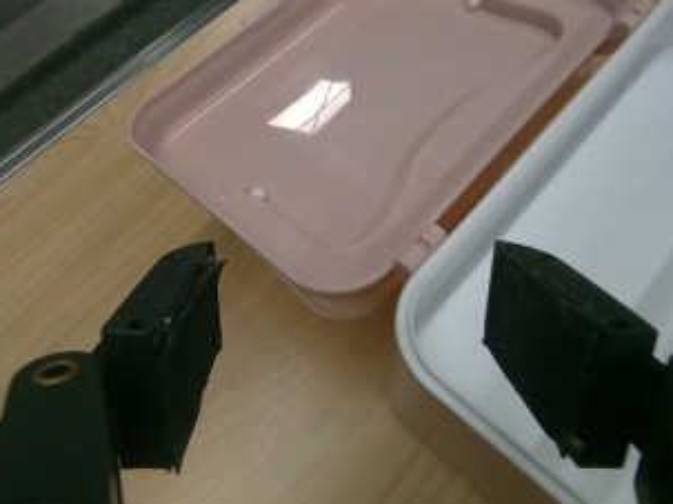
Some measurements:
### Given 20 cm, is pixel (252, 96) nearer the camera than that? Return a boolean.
False

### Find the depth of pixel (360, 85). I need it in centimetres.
25

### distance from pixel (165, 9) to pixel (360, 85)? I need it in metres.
1.28

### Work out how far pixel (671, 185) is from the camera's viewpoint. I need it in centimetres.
20

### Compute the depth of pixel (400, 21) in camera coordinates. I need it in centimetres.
27

